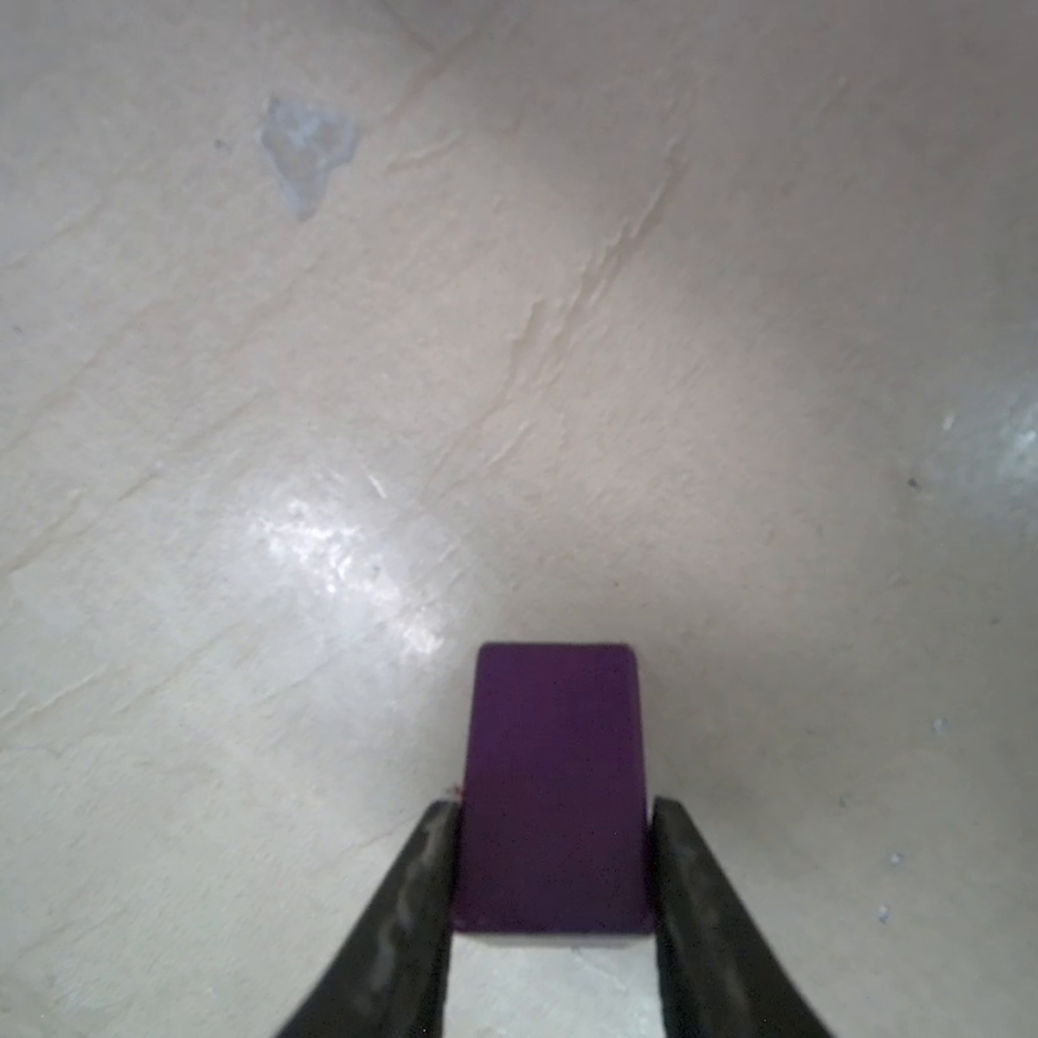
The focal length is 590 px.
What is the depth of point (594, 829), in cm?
8.9
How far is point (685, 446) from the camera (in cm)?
10.3
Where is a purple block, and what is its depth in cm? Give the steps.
Location: (551, 859)
Edges: (463, 788), (644, 789)
Size in pixels = sqrt((644 - 463)**2 + (789 - 788)**2) = 181 px
Actual size ~ 2.9 cm
Depth = focal length * actual size / size in pixels = 590 * 2.9 / 181 = 9.5 cm
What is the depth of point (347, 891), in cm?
11.6
